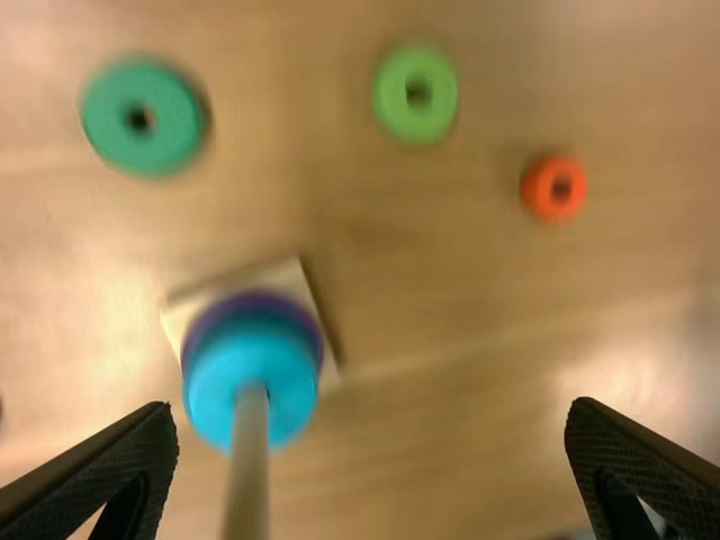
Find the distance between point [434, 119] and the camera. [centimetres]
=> Close to 25.8 cm.
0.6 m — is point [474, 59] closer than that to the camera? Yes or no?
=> Yes.
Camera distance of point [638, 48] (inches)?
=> About 11.9 in.
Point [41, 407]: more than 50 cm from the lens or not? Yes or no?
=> No.
